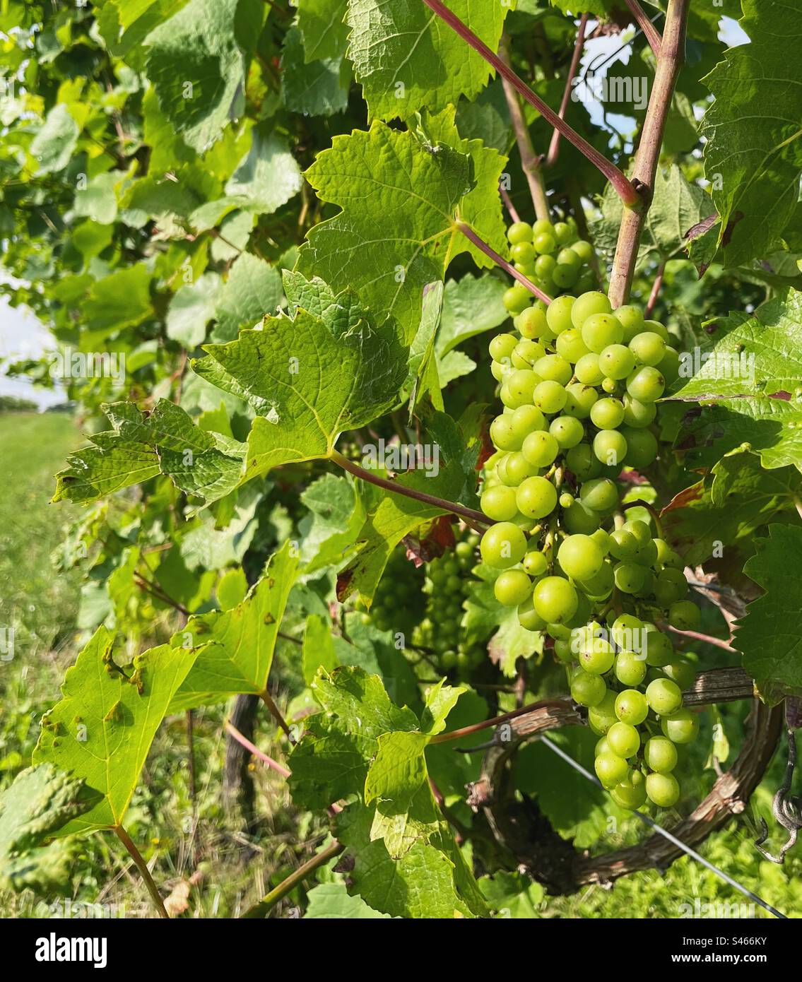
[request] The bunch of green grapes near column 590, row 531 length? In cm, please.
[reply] About 17 centimeters
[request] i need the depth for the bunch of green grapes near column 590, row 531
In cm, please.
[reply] About 35 centimeters
